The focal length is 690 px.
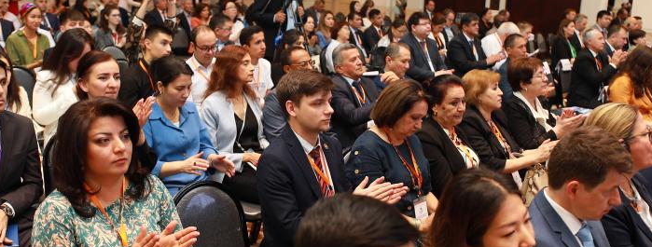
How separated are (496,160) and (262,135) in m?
1.47

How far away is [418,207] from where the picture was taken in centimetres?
331

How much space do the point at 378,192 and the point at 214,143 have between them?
1.68 metres

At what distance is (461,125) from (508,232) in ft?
7.97

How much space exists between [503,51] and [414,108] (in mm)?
5172

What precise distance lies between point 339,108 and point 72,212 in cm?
276

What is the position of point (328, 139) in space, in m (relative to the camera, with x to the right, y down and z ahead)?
(0.01, 0.07, 3.15)

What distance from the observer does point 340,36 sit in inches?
399

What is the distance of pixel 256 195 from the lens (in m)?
3.82

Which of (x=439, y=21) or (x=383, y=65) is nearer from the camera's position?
(x=383, y=65)

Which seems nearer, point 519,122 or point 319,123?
point 319,123

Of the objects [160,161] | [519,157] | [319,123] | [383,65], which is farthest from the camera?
[383,65]

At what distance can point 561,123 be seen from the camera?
4.44 m

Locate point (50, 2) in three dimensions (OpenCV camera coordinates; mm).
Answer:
(-5333, -2351, 13212)

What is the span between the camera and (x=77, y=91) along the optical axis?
12.2ft

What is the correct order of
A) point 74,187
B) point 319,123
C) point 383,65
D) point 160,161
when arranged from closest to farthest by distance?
point 74,187 → point 319,123 → point 160,161 → point 383,65

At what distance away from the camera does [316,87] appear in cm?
305

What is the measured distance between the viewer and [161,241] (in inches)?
81.5

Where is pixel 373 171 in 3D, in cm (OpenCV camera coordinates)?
(22, 23, 323)

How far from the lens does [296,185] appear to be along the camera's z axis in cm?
281

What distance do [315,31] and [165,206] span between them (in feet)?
28.3

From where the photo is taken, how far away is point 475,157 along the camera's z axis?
4.06 metres

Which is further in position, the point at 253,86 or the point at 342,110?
the point at 253,86
